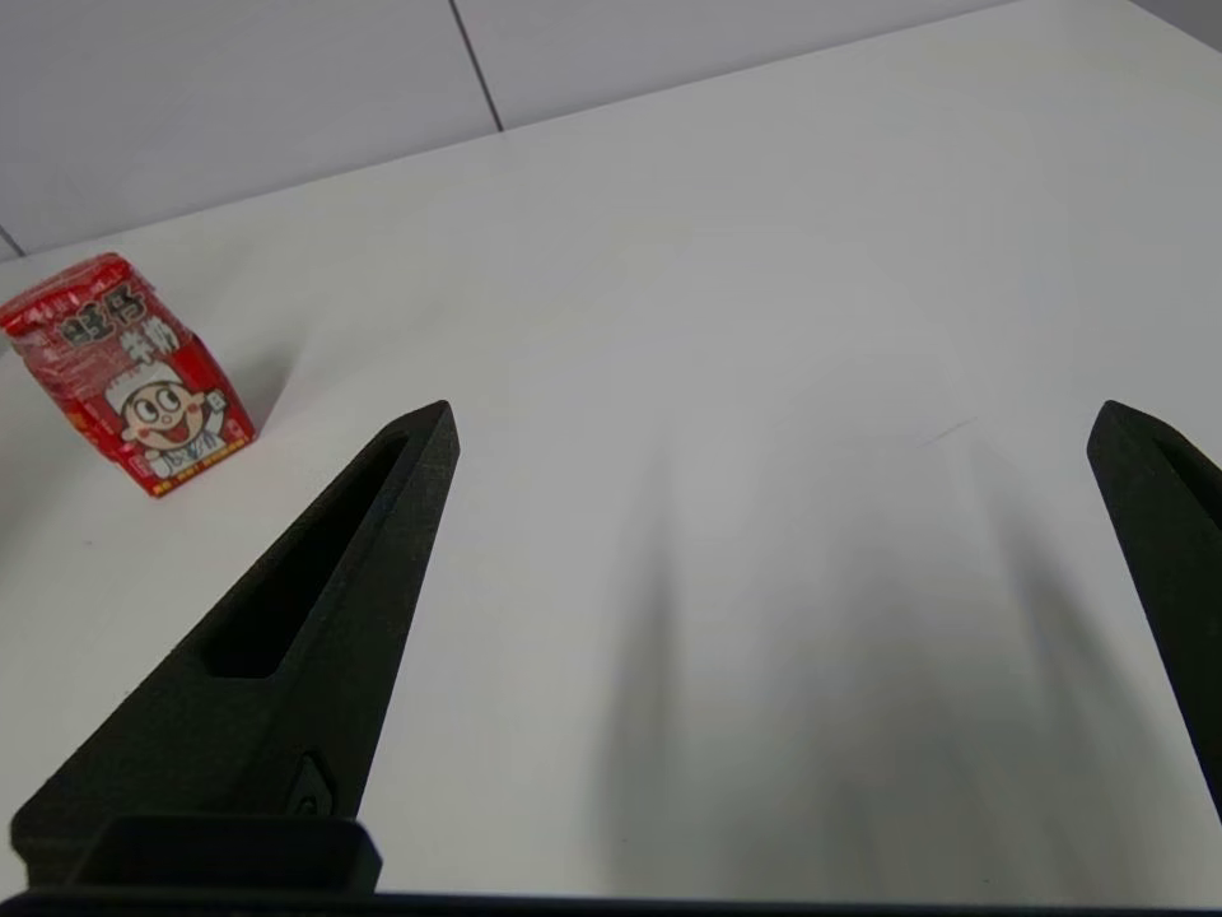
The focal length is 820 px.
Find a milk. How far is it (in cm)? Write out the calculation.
Location: (125, 369)
Endpoints: (69, 419), (183, 326)
Size in the image = √((183 - 69)² + (419 - 326)²) = 147 px
Real size ≈ 5.1 cm
Distance from the camera = focal length × real size / size in the image = 820 × 5.1 / 147 = 28.4 cm
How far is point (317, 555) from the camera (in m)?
0.098
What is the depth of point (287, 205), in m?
0.522
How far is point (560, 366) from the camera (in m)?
0.332
